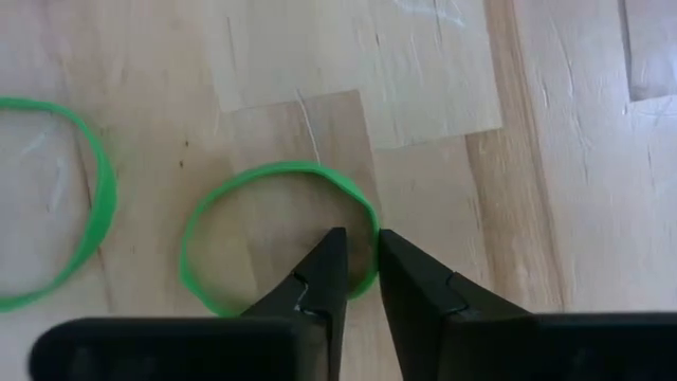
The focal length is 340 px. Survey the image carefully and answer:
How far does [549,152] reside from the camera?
107mm

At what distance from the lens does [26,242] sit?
0.326 feet

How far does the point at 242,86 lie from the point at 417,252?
6.7 centimetres

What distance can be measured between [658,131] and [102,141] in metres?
0.17

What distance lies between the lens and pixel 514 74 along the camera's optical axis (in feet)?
0.34

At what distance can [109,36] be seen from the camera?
9.7 centimetres

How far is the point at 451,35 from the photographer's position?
103 mm

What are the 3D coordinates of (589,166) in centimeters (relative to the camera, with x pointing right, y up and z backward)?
(8.0, 0.7, -10.8)

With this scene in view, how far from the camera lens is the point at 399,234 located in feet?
0.35

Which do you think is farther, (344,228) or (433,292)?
(344,228)

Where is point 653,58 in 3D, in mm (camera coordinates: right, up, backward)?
(99, 40, -107)

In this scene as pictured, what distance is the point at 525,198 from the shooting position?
10.8cm

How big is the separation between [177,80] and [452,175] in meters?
0.09

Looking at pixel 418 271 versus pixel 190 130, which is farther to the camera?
pixel 190 130

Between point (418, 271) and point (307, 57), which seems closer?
point (418, 271)

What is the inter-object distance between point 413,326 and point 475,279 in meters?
0.04

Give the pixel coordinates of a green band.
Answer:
[212, 216]

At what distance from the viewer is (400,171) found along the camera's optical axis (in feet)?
0.34
